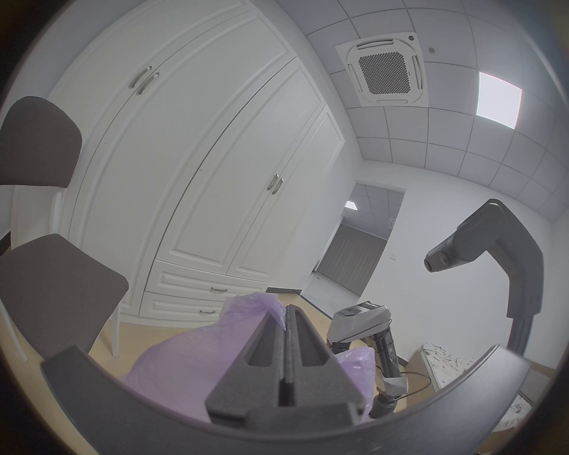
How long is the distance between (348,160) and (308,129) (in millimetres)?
1857

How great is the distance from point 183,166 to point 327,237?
2.504m

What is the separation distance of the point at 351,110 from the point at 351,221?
5042 mm

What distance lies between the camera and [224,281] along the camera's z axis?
33.12 inches

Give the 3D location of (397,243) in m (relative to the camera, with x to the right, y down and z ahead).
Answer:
(1.687, 0.232, 1.967)

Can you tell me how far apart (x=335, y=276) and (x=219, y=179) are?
223.05 inches

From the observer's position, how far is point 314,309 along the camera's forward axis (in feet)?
7.536

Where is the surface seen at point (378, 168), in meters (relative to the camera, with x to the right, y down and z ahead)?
(1.771, -1.121, 2.513)

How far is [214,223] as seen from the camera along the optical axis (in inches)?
27.56

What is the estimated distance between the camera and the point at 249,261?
93.3cm

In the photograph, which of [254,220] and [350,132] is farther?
[350,132]

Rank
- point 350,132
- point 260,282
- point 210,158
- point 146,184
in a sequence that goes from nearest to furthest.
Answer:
point 146,184 < point 210,158 < point 260,282 < point 350,132

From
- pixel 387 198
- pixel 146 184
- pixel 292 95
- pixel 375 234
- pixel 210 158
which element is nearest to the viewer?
pixel 146 184

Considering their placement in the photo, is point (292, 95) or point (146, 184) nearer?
point (146, 184)

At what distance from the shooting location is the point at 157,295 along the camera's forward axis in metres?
0.589

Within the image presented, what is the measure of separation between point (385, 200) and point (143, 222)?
14.935 feet

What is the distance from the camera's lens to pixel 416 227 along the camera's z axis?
1.855 metres

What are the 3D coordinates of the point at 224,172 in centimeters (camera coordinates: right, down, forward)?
(-27.4, -25.3, 65.1)

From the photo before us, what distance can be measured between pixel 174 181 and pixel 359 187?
413.5 cm

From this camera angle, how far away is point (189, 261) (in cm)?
66.9

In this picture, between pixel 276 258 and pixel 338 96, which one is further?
pixel 338 96

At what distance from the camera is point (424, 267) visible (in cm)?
163.4

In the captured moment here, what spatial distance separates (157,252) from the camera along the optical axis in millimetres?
549
